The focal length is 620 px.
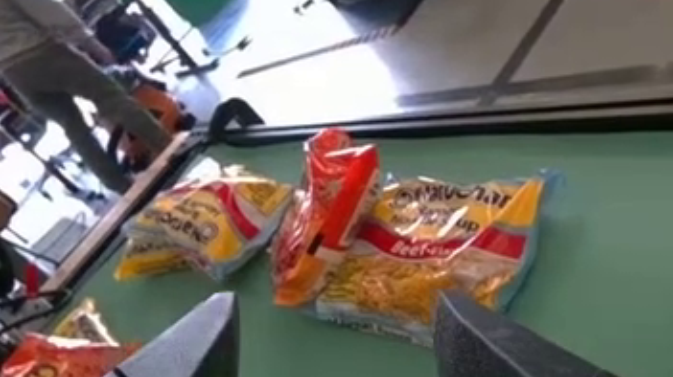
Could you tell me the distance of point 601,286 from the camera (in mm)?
297

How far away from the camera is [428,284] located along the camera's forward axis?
1.110ft

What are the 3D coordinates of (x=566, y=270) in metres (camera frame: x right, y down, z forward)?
(0.113, 0.041, 0.313)

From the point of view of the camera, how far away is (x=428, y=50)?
7.661 ft

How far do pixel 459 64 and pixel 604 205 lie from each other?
1897 millimetres

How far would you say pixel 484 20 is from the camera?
2.28 meters

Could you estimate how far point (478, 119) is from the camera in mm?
439

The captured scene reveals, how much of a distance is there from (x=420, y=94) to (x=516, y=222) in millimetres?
1842

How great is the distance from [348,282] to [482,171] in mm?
111

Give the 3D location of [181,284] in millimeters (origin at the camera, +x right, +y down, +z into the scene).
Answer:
(-144, 89, 562)

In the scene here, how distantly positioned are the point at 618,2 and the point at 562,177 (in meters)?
1.78

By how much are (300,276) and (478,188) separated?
0.398 feet

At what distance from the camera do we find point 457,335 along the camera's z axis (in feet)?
0.31

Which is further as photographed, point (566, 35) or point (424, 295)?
point (566, 35)

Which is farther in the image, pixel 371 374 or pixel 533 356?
pixel 371 374

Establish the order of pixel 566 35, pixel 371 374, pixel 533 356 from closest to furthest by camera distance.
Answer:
pixel 533 356 → pixel 371 374 → pixel 566 35

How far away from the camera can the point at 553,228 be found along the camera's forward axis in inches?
13.22

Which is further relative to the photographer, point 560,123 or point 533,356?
point 560,123

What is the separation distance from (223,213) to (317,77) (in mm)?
2230

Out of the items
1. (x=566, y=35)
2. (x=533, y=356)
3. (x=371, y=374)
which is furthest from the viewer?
(x=566, y=35)

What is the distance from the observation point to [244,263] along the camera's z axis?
46.9 centimetres

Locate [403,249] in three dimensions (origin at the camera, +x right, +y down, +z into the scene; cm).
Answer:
(4.0, 3.7, 37.6)

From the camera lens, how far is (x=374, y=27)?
2.74 metres
